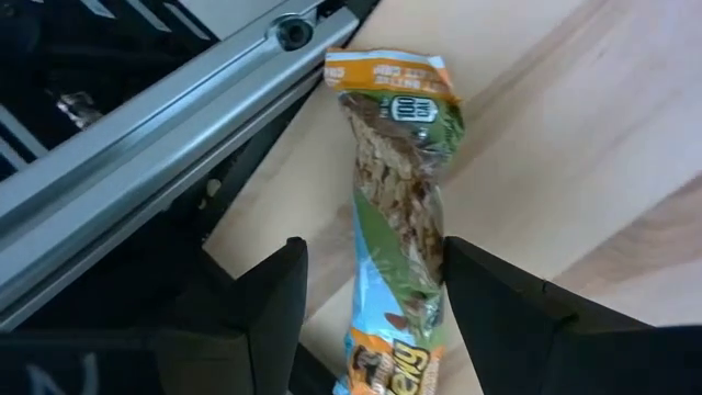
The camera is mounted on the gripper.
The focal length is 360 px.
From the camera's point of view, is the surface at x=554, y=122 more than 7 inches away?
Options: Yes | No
No

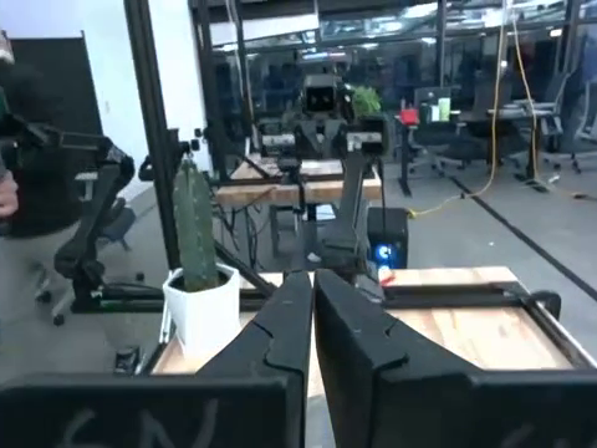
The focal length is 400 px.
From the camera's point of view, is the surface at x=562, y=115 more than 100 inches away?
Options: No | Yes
Yes

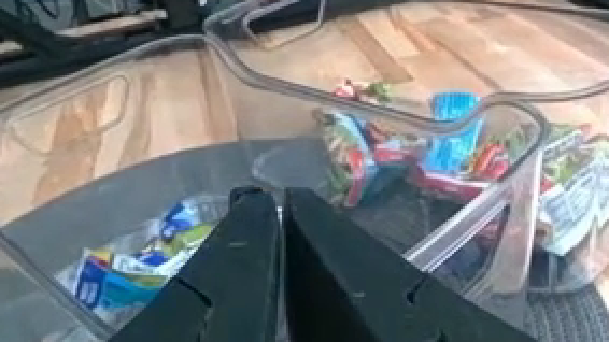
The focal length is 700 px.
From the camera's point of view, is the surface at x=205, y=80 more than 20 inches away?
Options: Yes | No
Yes

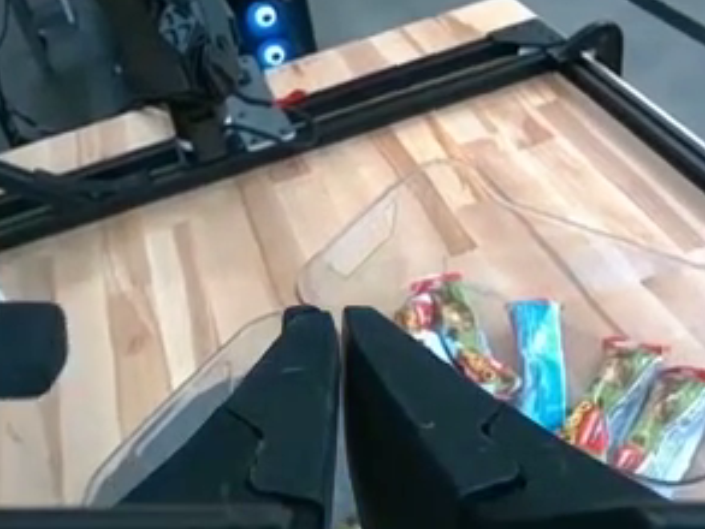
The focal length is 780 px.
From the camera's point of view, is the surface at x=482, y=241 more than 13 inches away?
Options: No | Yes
Yes

